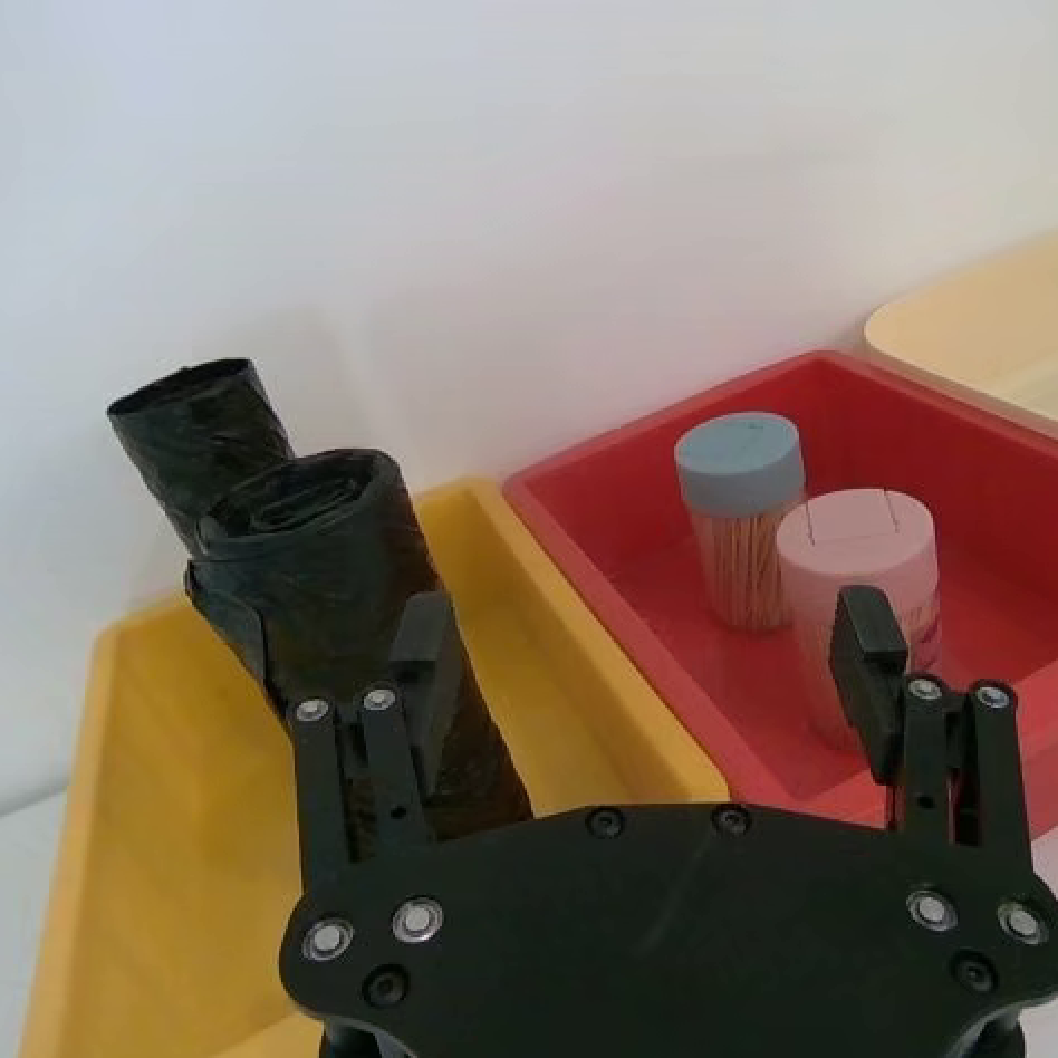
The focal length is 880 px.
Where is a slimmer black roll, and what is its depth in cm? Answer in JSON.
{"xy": [202, 429], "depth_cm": 28.4}
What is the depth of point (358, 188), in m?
0.35
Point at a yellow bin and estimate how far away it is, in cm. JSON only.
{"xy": [177, 871], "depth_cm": 31.4}
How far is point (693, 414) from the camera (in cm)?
44.2
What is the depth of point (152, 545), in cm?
38.8
